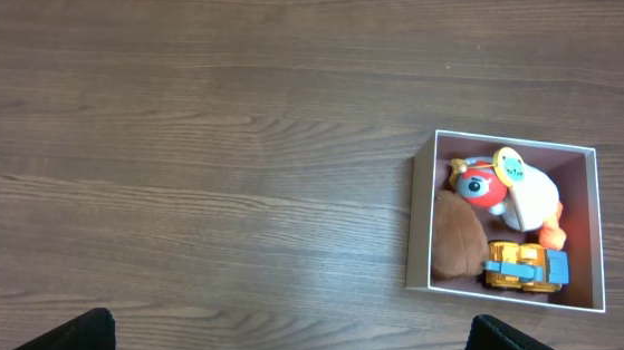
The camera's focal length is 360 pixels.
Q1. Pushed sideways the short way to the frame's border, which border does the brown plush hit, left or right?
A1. Right

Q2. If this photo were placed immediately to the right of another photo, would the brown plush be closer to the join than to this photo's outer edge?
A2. No

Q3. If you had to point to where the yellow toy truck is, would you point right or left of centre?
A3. Right

